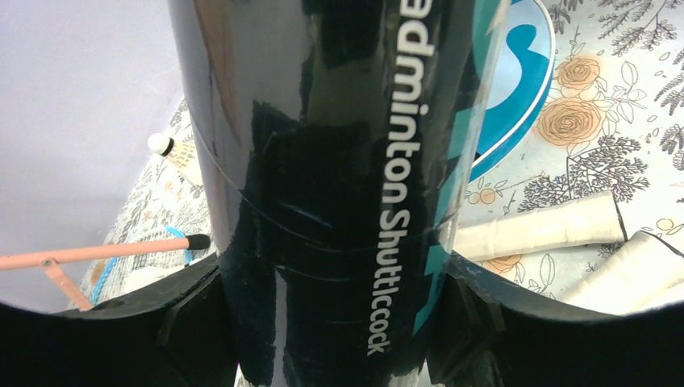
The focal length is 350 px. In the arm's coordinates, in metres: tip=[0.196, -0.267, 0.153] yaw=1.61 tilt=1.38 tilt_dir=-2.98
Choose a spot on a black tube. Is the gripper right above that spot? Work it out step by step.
Black tube: pixel (328, 82)
Going straight down, the gripper lands at: (441, 296)
Offset right in the image ≈ 0.053 m (measured parallel to the ground, though from here the point appears left of the landing spot)
Offset up in the image ≈ -0.010 m (measured parallel to the ground, though from here the point appears above the landing spot)
Image right, in the arm's axes = (cos(yaw), sin(yaw)) = (cos(1.61), sin(1.61)) = (-0.039, 0.999)
Image up, in the arm's axes = (-sin(yaw), cos(yaw)) = (-0.999, -0.039)
Move = offset right × image right + offset up × image up = 0.053 × (-0.039, 0.999) + (-0.010) × (-0.999, -0.039) = (0.008, 0.053) m
Goal = tip + move = (0.196, -0.267) + (0.008, 0.053) = (0.204, -0.214) m
Length of the move = √(0.008² + 0.053²) = 0.054 m
Lined up (within 0.02 m)? 0.054 ≥ 0.02, so no
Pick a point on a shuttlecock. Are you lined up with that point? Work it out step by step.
Shuttlecock: pixel (179, 151)
Going straight down, the gripper lands at: (441, 296)
Offset right in the image ≈ -0.302 m
Offset up in the image ≈ 0.203 m
Image right, in the arm's axes = (cos(yaw), sin(yaw)) = (cos(1.61), sin(1.61)) = (-0.039, 0.999)
Image up, in the arm's axes = (-sin(yaw), cos(yaw)) = (-0.999, -0.039)
Move = offset right × image right + offset up × image up = -0.302 × (-0.039, 0.999) + 0.203 × (-0.999, -0.039) = (-0.191, -0.310) m
Goal = tip + move = (0.196, -0.267) + (-0.191, -0.310) = (0.005, -0.577) m
Length of the move = √((-0.191)² + (-0.310)²) = 0.364 m
Lined up (within 0.02 m)? 0.364 ≥ 0.02, so no
